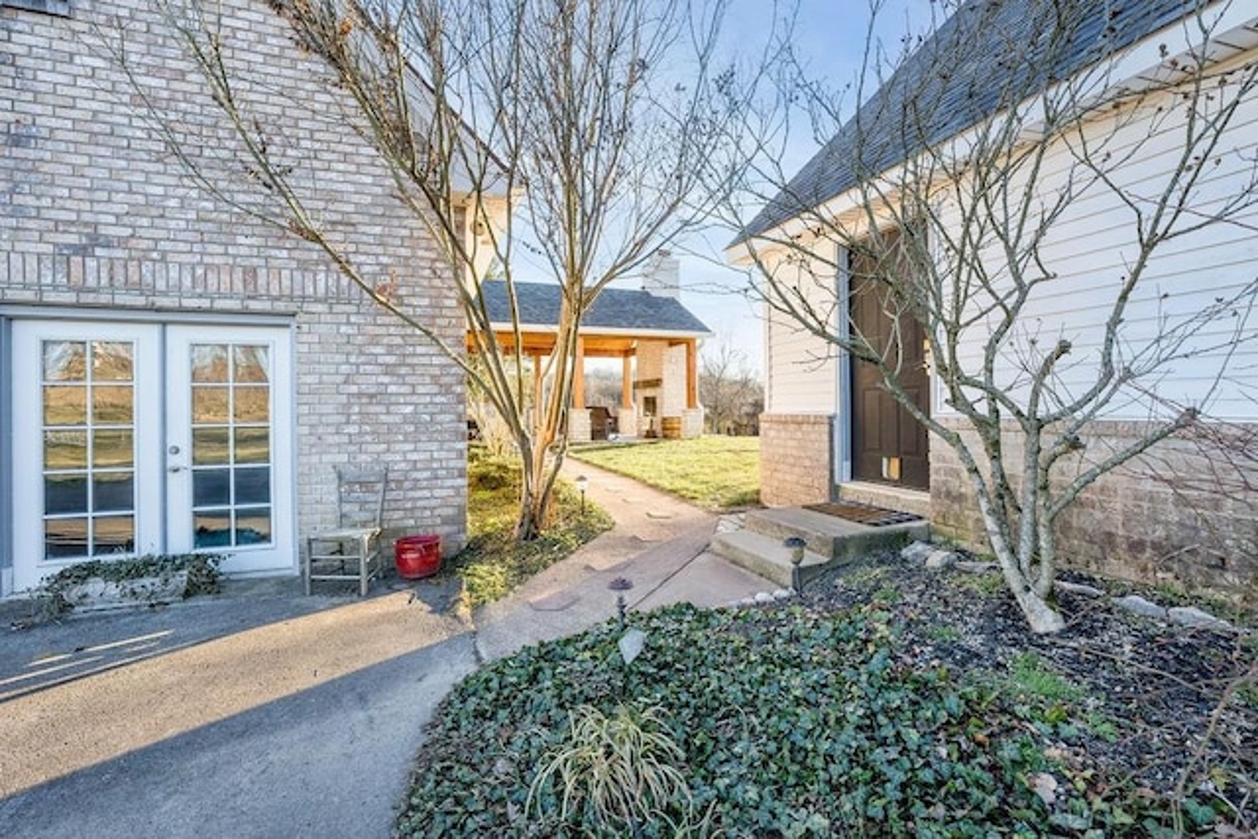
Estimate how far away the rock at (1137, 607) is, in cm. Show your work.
Edges: (1116, 598), (1165, 620)
Real size ≈ 27.8 cm
Apparent size = √((1165 − 1116)² + (620 − 598)²) = 54 px
Focal length ≈ 610 px
Depth = focal length × real size / apparent size = 610 × 27.8 / 54 = 314.0 cm
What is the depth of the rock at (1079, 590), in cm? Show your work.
Edges: (1054, 583), (1104, 595)
Real size ≈ 28.4 cm
Apparent size = √((1104 − 1054)² + (595 − 583)²) = 51 px
Depth = focal length × real size / apparent size = 610 × 28.4 / 51 = 339.7 cm
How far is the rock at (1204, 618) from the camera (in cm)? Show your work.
Edges: (1168, 619), (1231, 624)
Real size ≈ 30.8 cm
Apparent size = √((1231 − 1168)² + (624 − 619)²) = 63 px
Depth = focal length × real size / apparent size = 610 × 30.8 / 63 = 298.2 cm
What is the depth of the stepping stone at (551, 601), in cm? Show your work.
Edges: (532, 610), (578, 594)
Real size ≈ 33.4 cm
Apparent size = √((578 − 532)² + (610 − 594)²) = 49 px
Depth = focal length × real size / apparent size = 610 × 33.4 / 49 = 415.8 cm
